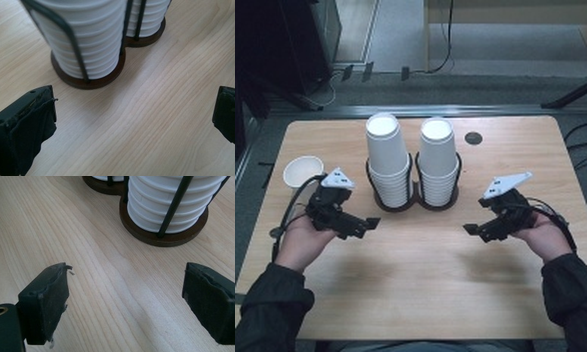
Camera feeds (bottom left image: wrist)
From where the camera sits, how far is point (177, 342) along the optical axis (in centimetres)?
15.2

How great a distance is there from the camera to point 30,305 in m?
0.064

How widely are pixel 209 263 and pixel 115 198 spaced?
0.468 feet

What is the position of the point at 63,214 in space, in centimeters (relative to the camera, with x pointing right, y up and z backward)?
(-7.1, 6.6, -21.8)

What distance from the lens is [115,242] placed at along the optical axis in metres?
0.198

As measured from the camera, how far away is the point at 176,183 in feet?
0.425

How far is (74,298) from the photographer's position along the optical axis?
0.171 meters

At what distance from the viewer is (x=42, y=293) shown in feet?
0.216

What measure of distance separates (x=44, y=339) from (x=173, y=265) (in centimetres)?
15.2

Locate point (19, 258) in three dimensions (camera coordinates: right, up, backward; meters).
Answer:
(-0.116, 0.007, -0.191)

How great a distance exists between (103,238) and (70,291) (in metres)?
0.072

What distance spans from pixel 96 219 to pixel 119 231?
36 mm

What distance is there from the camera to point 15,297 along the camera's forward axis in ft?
0.563

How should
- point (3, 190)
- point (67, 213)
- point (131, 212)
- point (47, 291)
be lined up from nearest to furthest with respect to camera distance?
point (47, 291)
point (131, 212)
point (67, 213)
point (3, 190)

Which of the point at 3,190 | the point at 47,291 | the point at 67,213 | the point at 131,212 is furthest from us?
the point at 3,190

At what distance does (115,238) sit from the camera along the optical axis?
7.89 inches

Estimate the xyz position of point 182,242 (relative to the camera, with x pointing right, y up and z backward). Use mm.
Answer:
(73, 25, -189)

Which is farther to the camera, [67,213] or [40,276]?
[67,213]

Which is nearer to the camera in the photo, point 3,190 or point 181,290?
point 181,290

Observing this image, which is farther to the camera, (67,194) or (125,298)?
(67,194)

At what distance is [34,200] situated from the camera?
23.0cm

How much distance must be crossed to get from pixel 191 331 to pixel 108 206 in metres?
0.175

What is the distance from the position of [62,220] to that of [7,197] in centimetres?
9.8
